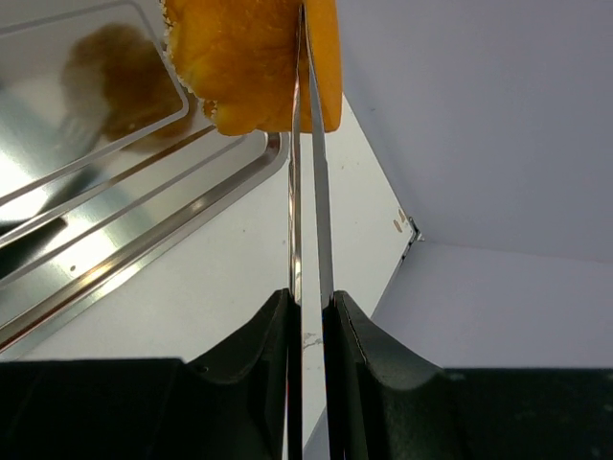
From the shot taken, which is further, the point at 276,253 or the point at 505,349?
the point at 505,349

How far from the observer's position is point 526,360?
1.481ft

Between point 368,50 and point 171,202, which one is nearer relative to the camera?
point 171,202

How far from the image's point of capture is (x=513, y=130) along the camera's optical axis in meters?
0.409

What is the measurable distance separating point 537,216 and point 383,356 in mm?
489

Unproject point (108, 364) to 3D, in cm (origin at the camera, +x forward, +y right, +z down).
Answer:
(3.5, -1.9, 1.2)

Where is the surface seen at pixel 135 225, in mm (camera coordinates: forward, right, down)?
(291, -139, -8)

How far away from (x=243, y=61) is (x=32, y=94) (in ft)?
0.486

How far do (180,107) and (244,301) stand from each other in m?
0.189

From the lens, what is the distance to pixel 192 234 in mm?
329

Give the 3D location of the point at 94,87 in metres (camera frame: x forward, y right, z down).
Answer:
(0.262, -0.154, -0.104)

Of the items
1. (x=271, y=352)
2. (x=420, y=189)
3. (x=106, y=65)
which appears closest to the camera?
(x=271, y=352)

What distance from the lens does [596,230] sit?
455 mm

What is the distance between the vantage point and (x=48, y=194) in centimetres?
24.8

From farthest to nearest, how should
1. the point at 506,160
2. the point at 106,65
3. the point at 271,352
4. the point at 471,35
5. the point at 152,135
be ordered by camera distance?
the point at 506,160 > the point at 471,35 > the point at 152,135 > the point at 106,65 > the point at 271,352

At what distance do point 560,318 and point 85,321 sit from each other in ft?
1.688

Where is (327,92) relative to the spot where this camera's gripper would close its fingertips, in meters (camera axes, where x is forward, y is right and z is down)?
(0.057, 0.008, -0.097)

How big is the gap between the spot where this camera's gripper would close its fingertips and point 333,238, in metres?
0.322

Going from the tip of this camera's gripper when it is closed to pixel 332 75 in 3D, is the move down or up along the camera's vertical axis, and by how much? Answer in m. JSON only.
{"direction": "up", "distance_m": 0.107}

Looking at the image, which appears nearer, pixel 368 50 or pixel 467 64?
pixel 467 64

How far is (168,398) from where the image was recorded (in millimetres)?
38

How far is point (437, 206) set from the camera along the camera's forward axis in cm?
56.8

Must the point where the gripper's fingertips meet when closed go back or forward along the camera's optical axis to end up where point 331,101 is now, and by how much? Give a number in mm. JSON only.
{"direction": "forward", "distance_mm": 62}

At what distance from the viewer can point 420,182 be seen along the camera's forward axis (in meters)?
0.546

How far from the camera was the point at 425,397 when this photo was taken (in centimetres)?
4.1

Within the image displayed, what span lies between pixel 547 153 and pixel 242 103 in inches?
13.93

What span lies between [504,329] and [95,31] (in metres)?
0.534
